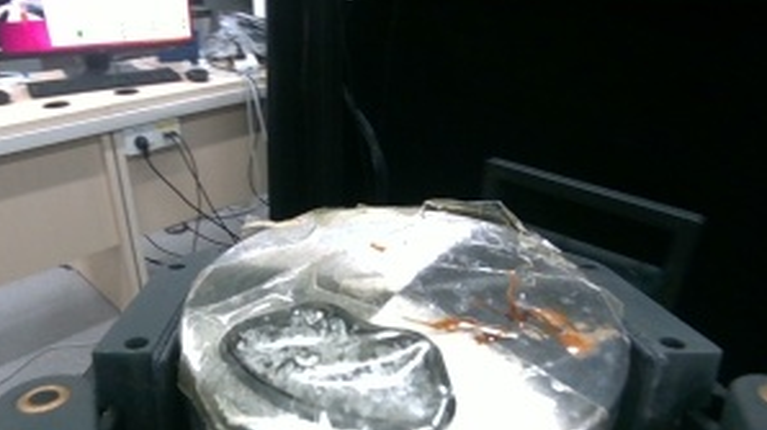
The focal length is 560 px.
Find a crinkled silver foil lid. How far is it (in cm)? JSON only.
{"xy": [407, 343], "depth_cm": 7.4}
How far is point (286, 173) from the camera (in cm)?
143.0
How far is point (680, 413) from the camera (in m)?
0.075
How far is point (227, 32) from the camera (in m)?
1.905
